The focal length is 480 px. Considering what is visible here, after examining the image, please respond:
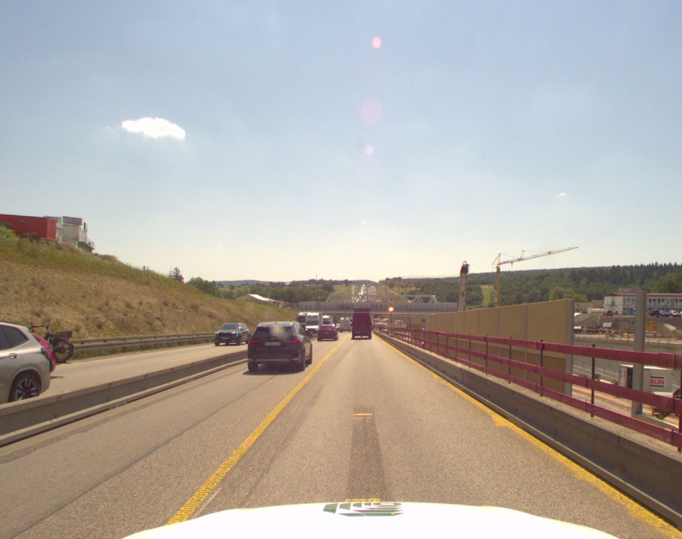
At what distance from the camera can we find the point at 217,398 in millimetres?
9986

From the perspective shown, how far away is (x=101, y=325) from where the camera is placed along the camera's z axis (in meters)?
33.2

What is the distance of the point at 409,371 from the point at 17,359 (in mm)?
10371

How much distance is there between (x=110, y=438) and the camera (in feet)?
21.1

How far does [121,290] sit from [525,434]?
47302mm

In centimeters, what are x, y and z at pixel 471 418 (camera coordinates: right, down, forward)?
(209, 234, 736)

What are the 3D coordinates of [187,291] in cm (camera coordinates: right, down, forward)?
(-2229, 327, 7096)

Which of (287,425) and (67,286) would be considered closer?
(287,425)

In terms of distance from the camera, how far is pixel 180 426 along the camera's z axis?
7.16 m

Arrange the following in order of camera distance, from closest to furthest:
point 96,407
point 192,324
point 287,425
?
point 287,425 < point 96,407 < point 192,324

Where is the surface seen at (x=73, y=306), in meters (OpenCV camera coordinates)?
(-18.69, 2.61, 34.16)

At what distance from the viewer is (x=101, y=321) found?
109 feet

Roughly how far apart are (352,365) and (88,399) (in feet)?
34.3

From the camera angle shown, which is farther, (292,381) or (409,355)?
(409,355)

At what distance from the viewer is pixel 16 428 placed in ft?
21.0

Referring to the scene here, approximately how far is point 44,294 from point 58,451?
31.3 meters

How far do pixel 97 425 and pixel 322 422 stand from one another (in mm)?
3441

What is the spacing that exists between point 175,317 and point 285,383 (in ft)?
135

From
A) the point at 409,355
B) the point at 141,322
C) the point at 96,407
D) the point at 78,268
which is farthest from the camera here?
the point at 78,268

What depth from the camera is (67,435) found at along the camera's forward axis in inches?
258

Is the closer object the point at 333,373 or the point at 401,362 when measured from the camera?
the point at 333,373

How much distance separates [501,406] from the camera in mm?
7669

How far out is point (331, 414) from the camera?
7903 mm
